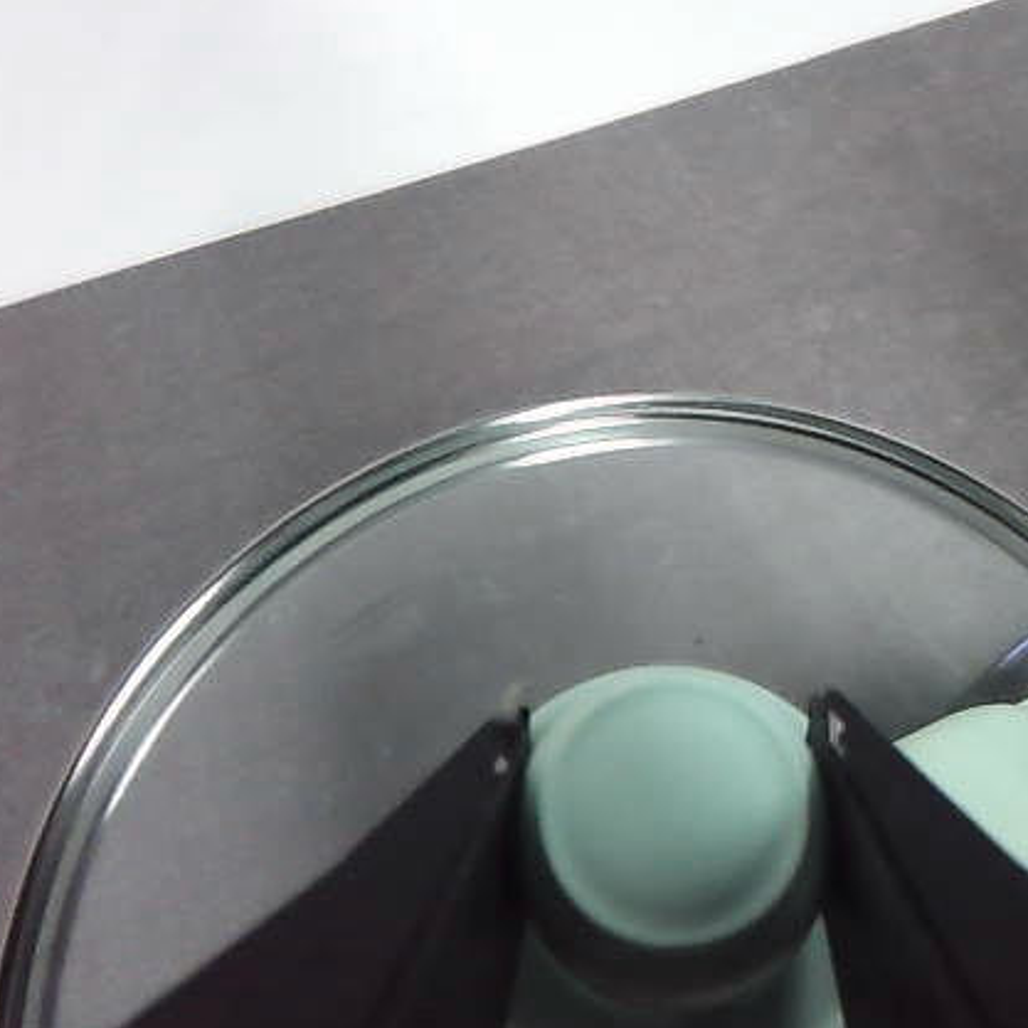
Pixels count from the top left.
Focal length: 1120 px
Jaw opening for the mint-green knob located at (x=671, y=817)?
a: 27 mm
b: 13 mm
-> a: 27 mm
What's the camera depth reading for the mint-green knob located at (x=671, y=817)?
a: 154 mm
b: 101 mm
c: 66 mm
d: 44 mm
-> b: 101 mm
